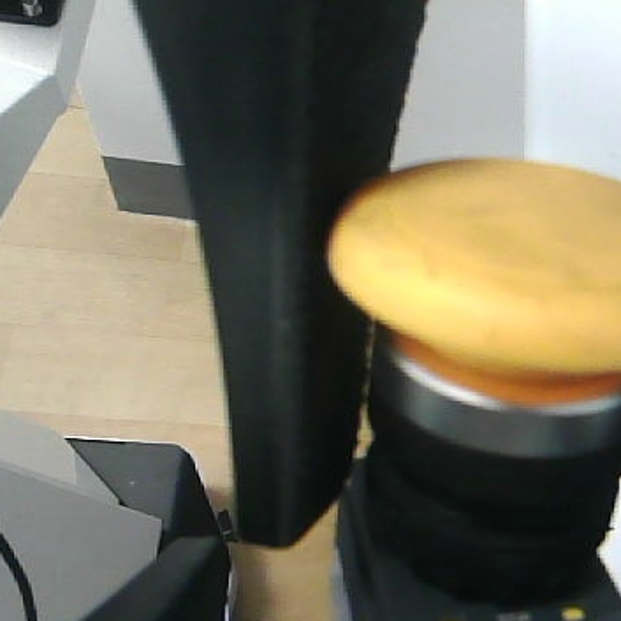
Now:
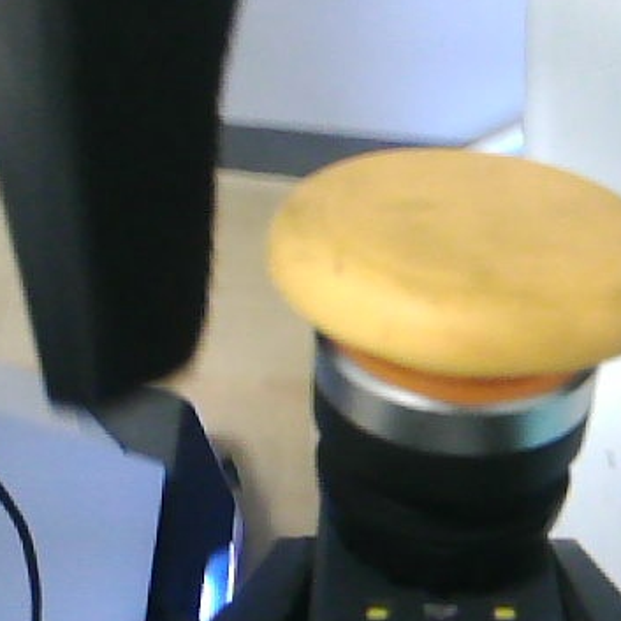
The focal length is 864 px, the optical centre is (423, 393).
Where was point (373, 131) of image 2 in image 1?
hidden
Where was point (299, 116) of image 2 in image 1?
hidden
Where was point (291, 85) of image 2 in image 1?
hidden
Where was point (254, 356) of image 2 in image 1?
hidden
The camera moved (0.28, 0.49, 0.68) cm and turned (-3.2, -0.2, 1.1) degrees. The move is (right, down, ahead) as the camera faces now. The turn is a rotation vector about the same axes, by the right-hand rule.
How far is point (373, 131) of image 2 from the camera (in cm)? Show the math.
Same point in image 1: hidden, so can't triangulate
Depth ≈ 107.0 cm
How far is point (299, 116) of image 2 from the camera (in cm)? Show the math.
Same point in image 1: hidden, so can't triangulate
Depth ≈ 105.7 cm
